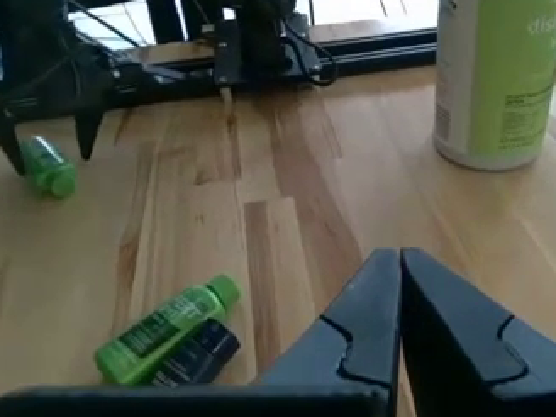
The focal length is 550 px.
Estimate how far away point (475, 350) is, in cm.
6.5
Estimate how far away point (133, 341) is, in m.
0.338
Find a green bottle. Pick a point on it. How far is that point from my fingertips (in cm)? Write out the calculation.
Where the fingertips would meet: pixel (406, 264), depth ≈ 10.9 cm
Green bottle: pixel (129, 358), depth ≈ 32.9 cm
Ahead = object depth - fingertip depth = 32.9 - 10.9 = 22.0 cm
Right of the fingertips ≈ -14.6 cm
Down from the fingertips ≈ 9.5 cm
Distance = √(ahead² + right² + down²) = √(22.0² + (-14.6)² + 9.5²) = 28.1 cm
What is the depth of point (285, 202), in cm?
48.3
